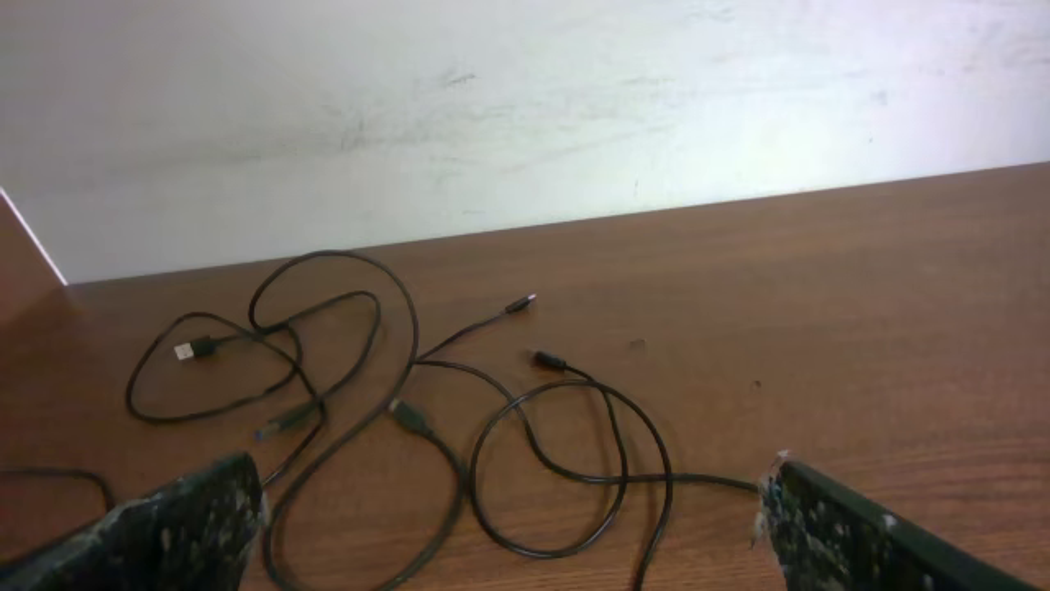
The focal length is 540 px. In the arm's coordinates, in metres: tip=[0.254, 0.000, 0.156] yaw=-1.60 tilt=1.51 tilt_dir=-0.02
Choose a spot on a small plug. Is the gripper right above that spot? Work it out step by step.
Small plug: pixel (522, 302)
Where the gripper would land: below the image
Error right in the image ≈ -0.026 m
Error up in the image ≈ 0.338 m
Image right, in the arm's axes = (cos(yaw), sin(yaw)) = (cos(-1.60), sin(-1.60)) = (-0.029, -1.000)
Image up, in the arm's axes = (-sin(yaw), cos(yaw)) = (1.000, -0.029)
Move = error right · image right + error up · image up = -0.026 · (-0.029, -1.000) + 0.338 · (1.000, -0.029) = (0.339, 0.016) m
Goal = tip + move = (0.254, 0.000) + (0.339, 0.016) = (0.593, 0.016) m
Distance to move = √(0.339² + 0.016²) = 0.339 m
Lined up (within 0.02 m)? 0.339 ≥ 0.02, so no
